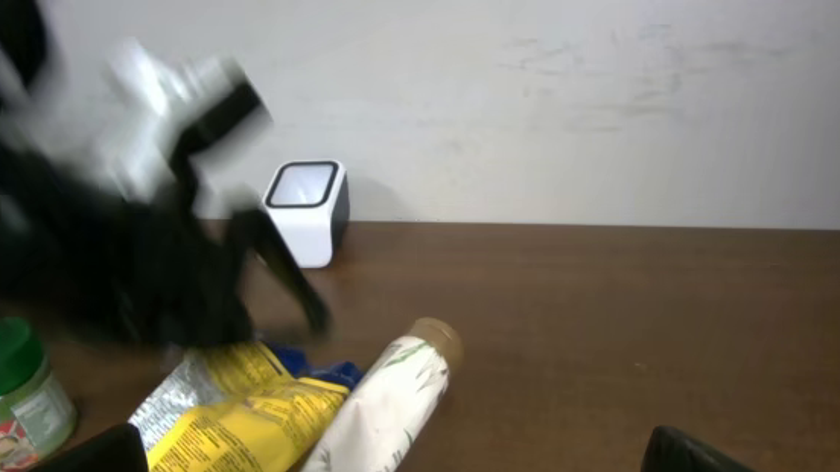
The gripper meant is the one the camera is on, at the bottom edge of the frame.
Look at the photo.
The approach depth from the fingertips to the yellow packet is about 6 inches.
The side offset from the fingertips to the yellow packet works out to 4 inches to the left.
